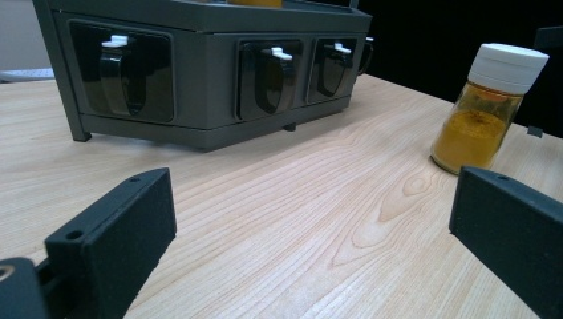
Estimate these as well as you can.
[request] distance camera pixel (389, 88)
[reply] Roughly 0.631 m from the viewpoint.
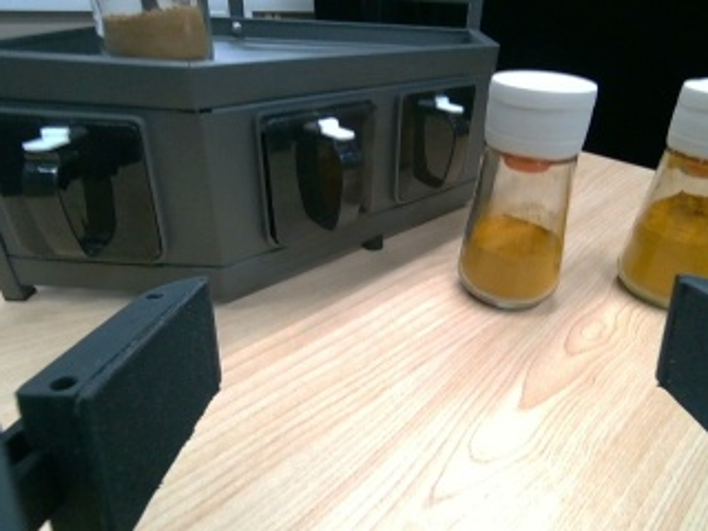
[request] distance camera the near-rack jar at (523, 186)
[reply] Roughly 0.262 m from the viewpoint.
